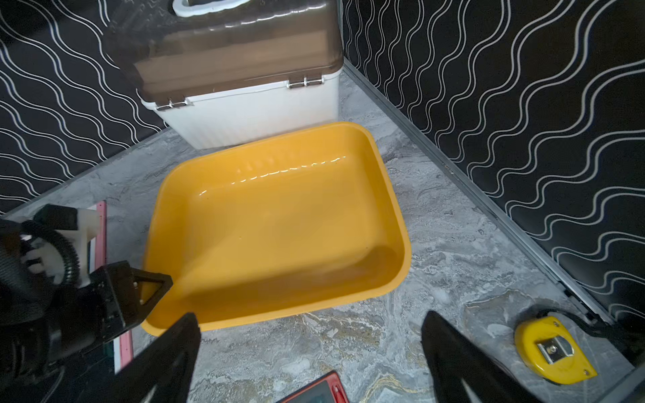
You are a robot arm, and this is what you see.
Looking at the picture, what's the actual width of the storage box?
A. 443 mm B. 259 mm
B
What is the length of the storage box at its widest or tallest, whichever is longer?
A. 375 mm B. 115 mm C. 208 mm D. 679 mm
A
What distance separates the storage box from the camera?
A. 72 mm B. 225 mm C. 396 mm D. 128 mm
C
